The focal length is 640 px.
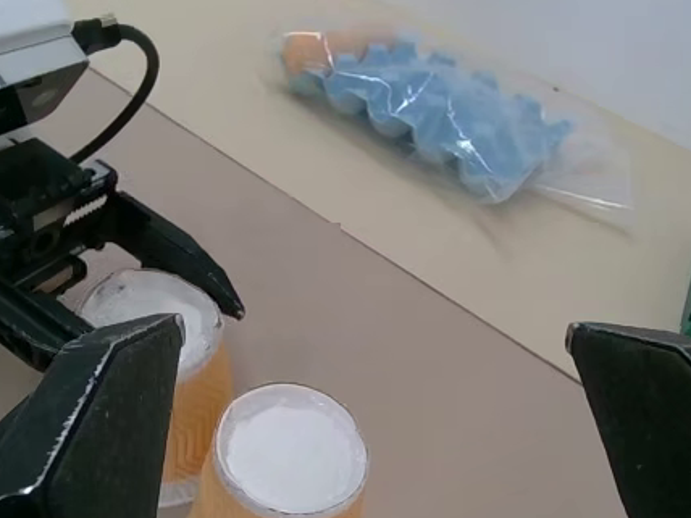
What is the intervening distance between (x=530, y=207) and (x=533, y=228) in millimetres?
28

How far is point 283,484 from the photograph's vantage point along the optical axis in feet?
0.64

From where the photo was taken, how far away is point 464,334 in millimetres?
388

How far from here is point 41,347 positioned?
21.4 cm

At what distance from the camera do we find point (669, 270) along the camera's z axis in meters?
0.49

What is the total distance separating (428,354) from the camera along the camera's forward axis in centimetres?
36.9

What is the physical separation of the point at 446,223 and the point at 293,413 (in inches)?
11.33

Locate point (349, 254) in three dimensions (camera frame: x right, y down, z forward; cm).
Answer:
(0.3, -0.3, 42.4)

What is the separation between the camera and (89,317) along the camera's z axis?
0.22 meters

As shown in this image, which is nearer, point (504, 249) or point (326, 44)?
point (504, 249)

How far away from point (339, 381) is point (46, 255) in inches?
6.27

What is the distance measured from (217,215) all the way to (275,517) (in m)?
0.27

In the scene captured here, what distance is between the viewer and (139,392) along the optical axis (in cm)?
7.9

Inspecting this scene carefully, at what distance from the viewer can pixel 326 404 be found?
0.22 meters

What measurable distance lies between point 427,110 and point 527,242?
0.13 meters

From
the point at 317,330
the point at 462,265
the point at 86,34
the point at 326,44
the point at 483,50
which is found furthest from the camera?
the point at 483,50

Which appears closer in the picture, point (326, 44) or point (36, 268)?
point (36, 268)

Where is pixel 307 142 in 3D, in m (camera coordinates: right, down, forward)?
(-0.030, -0.094, 0.524)

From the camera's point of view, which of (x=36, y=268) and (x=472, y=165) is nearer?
(x=36, y=268)

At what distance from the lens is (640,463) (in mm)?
81

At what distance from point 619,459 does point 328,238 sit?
35.3 centimetres

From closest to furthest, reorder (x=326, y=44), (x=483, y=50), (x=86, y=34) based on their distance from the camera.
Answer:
(x=86, y=34), (x=326, y=44), (x=483, y=50)

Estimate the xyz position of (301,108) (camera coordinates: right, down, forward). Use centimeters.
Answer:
(-3.8, -13.0, 56.4)
